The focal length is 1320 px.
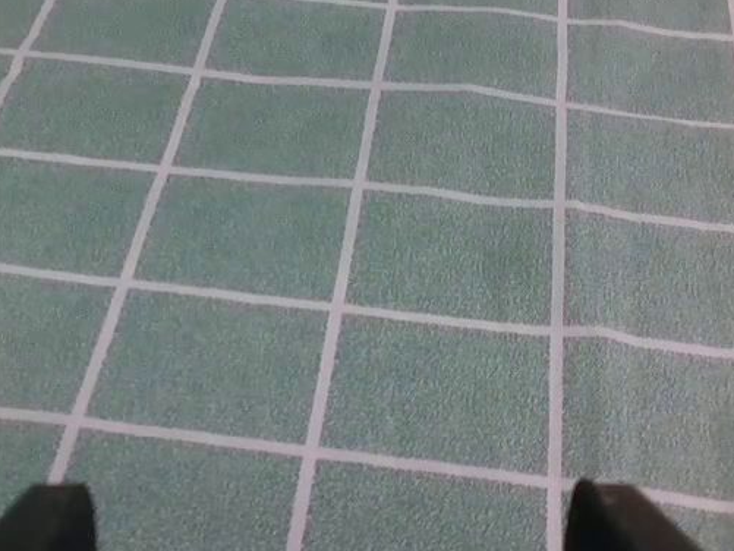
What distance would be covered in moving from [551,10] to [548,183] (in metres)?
0.074

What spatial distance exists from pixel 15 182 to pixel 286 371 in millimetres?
89

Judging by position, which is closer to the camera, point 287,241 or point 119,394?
point 119,394

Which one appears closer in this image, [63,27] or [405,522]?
[405,522]

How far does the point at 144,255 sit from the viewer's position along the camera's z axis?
0.985 ft

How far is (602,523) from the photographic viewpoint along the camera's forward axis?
107mm

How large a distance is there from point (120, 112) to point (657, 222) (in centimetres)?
13.6

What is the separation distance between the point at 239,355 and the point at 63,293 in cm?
4.4

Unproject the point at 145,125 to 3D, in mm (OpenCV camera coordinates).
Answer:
(-56, -38, 333)

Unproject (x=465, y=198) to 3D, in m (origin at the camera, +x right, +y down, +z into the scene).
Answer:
(0.023, -0.018, 0.318)

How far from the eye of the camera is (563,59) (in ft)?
1.174

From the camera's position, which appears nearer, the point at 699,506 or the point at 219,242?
the point at 699,506

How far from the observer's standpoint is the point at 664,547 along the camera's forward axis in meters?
0.104

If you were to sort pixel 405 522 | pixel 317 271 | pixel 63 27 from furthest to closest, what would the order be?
pixel 63 27 → pixel 317 271 → pixel 405 522

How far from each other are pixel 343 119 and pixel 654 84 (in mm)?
83

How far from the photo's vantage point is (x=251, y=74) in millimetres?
349

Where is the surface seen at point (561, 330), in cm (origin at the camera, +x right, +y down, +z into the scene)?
(4.2, 1.2, 29.0)

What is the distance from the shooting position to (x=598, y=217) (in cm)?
31.5

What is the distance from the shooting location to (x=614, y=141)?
335 millimetres

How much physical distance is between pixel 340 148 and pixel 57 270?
0.078 meters

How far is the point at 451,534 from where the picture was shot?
252 mm

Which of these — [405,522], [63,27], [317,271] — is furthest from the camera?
[63,27]

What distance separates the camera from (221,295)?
11.51 inches
